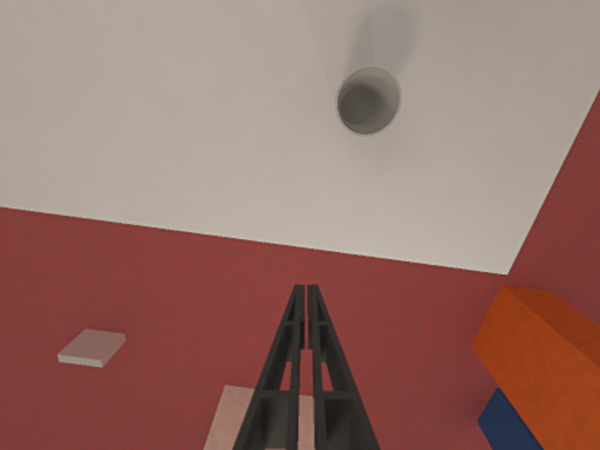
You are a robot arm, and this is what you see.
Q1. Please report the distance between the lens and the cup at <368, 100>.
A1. 0.381 m

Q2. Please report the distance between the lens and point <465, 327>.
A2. 1.647 m

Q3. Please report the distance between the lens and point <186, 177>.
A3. 0.440 m

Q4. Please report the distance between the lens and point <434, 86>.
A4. 0.374 m

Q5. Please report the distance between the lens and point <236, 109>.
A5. 0.397 m

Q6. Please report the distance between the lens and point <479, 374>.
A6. 1.789 m

